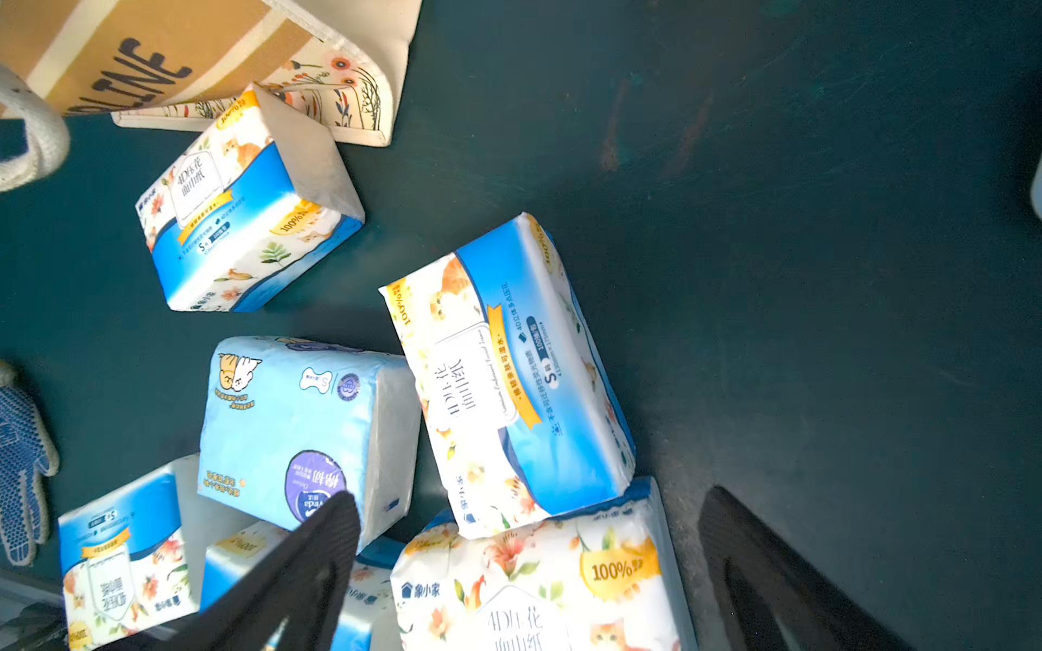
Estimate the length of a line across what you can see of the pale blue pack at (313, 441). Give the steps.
Physical span ~ 14.0 cm
Edges: (203, 426), (415, 455)
Apparent span = sqrt((415 - 203)**2 + (455 - 426)**2) = 214 px
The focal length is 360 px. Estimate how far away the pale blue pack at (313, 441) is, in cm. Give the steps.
Distance = focal length * physical span / apparent span = 360 * 14.0 / 214 = 23.6 cm
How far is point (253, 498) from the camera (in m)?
0.23
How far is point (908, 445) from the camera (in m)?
0.18
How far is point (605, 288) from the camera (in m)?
0.23
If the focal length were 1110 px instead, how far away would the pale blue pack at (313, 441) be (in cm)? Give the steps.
Distance = focal length * physical span / apparent span = 1110 * 14.0 / 214 = 72.6 cm
